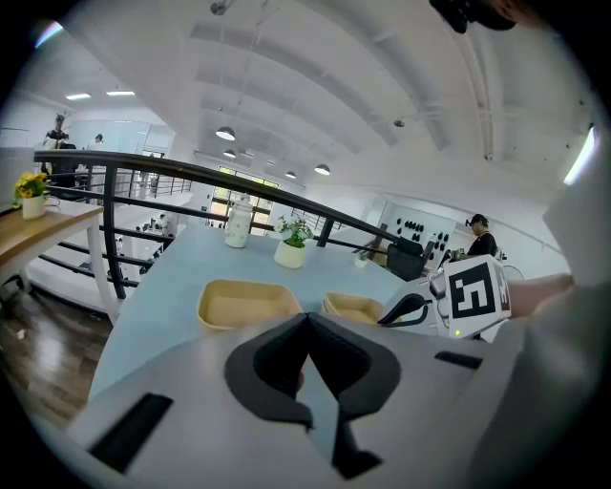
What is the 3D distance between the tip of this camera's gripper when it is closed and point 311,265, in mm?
482

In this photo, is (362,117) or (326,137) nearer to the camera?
(362,117)

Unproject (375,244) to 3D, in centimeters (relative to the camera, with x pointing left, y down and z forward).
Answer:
(-202.4, 4.3, 393.1)

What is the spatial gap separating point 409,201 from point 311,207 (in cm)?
536.0

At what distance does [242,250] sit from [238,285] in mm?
257

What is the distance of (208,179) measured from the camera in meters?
0.610

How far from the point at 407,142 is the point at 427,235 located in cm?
315.1

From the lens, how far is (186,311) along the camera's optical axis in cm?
19.1

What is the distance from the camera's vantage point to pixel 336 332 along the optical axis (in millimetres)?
69

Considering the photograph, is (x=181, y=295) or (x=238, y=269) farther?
(x=238, y=269)

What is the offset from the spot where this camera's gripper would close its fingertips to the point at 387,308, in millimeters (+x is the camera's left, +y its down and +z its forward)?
(-132, 59, 107)

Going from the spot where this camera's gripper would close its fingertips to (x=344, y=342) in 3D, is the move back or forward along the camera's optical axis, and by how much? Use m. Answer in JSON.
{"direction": "back", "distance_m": 0.049}

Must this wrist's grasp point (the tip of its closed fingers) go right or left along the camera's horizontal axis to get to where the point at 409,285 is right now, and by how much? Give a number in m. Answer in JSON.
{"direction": "right", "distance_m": 0.159}

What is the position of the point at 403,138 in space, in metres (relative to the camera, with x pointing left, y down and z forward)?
(-2.700, -2.868, 3.023)

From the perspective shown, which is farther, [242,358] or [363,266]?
[363,266]

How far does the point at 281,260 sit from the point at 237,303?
0.829 feet

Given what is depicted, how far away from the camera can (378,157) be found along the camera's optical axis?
13.445 feet

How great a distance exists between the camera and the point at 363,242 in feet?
12.183

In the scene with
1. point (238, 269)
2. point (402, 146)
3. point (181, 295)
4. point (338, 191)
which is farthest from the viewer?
point (338, 191)

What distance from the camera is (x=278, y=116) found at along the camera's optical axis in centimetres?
349.9

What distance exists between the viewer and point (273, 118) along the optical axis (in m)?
3.598

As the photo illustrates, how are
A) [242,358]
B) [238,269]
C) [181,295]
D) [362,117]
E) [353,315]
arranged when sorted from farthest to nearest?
[362,117] > [238,269] > [353,315] > [181,295] > [242,358]

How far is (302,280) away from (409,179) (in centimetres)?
492.3

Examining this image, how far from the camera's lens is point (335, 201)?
5622 millimetres

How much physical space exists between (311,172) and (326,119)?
2774 millimetres

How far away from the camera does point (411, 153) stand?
322.8 cm

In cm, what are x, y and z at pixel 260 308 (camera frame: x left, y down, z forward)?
(9.0, 13.0, 26.4)
